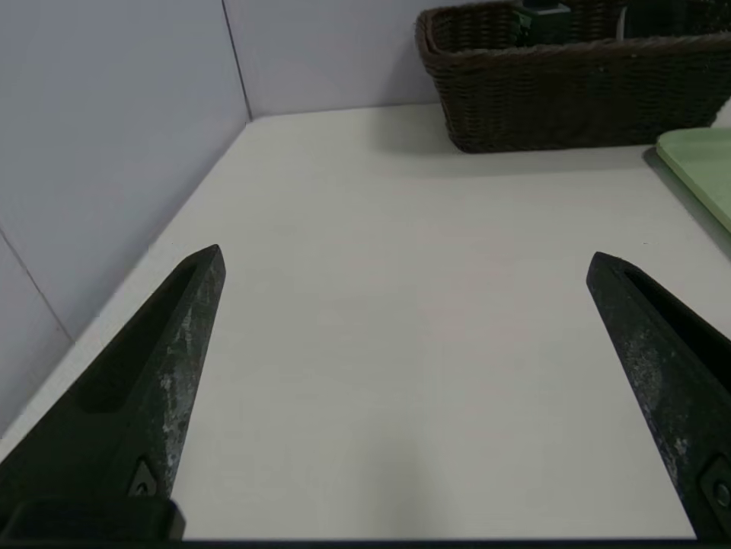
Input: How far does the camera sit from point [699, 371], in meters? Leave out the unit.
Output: 0.081
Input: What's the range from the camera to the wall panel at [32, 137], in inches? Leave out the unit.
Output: 12.1
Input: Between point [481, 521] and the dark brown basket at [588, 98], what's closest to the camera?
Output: point [481, 521]
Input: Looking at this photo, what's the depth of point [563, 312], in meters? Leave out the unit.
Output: 0.286
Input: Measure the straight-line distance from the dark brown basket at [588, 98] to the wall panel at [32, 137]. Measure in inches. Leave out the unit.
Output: 16.6
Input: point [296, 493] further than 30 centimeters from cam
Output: No
